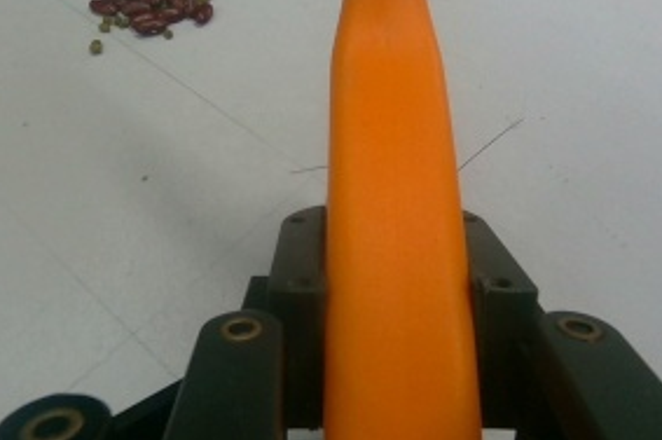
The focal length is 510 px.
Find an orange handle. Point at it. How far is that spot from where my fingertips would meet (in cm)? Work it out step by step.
Where the fingertips would meet: at (373, 249), depth ~ 11.2 cm
Orange handle: at (401, 387), depth ~ 7.2 cm
Forward = object depth - fingertip depth = 7.2 - 11.2 = -4.0 cm
Right of the fingertips ~ 0.1 cm
Down from the fingertips ~ 1.7 cm
Straight-line distance = sqrt(forward**2 + right**2 + down**2) = sqrt((-4.0)**2 + 0.1**2 + 1.7**2) = 4.3 cm
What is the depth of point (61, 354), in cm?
16.7
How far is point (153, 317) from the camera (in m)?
0.176
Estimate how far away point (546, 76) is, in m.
0.256
